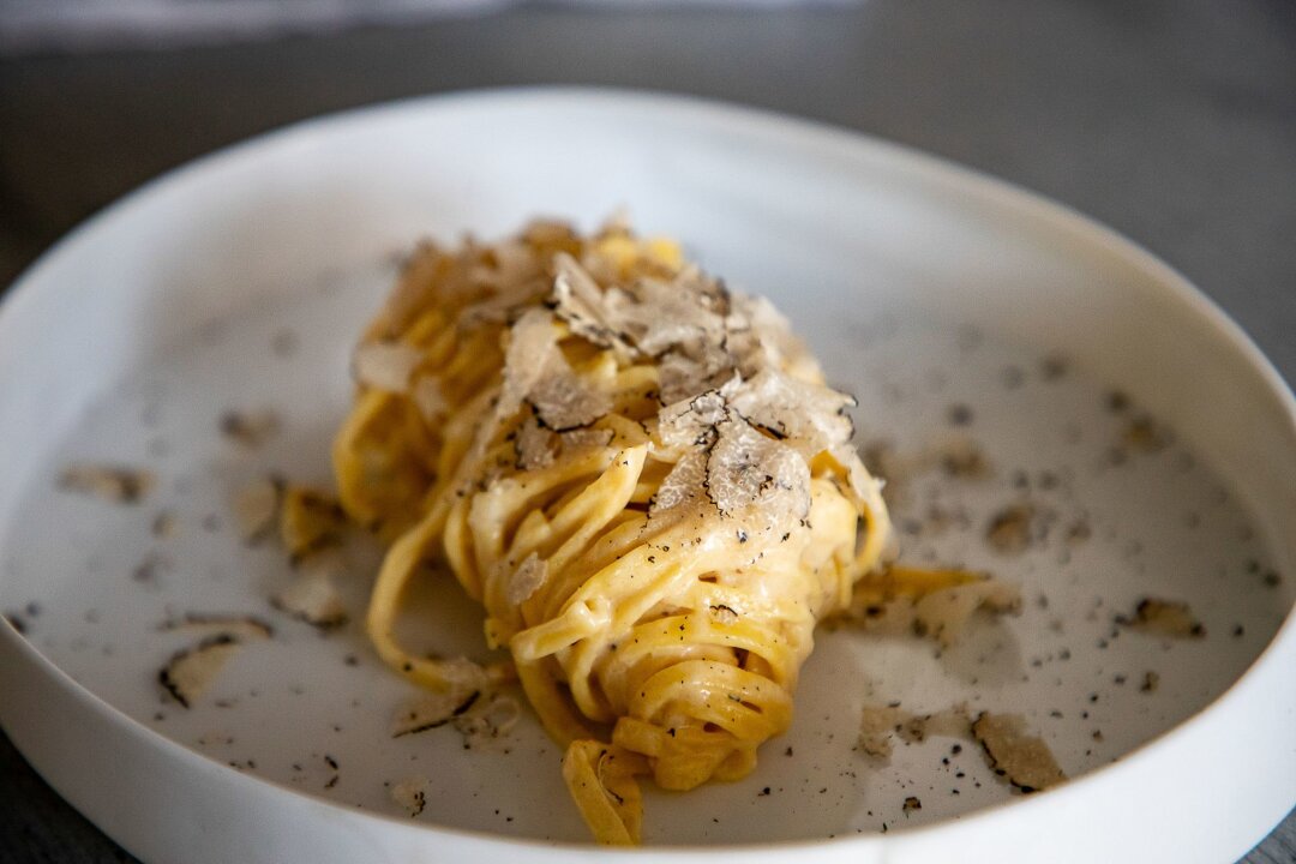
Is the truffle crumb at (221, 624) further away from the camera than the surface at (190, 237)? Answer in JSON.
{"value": false}
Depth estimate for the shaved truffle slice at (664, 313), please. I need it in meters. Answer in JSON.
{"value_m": 0.390}
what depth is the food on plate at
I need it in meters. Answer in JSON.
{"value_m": 0.367}
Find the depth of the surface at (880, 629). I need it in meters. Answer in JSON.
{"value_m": 0.392}
